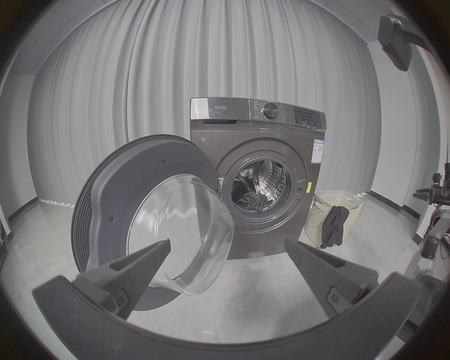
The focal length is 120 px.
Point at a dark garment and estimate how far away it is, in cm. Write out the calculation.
Location: (252, 200)
Endpoints: (242, 197), (265, 206)
Apparent size = √((265 - 242)² + (206 - 197)²) = 25 px
Actual size ≈ 13.8 cm
Distance from the camera = focal length × actual size / apparent size = 120 × 13.8 / 25 = 66.2 cm
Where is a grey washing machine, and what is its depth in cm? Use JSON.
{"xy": [263, 146], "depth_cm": 46.4}
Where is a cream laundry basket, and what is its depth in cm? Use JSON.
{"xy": [324, 195], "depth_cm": 79.2}
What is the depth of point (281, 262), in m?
0.627
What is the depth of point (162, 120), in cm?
86.1
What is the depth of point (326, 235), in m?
0.570
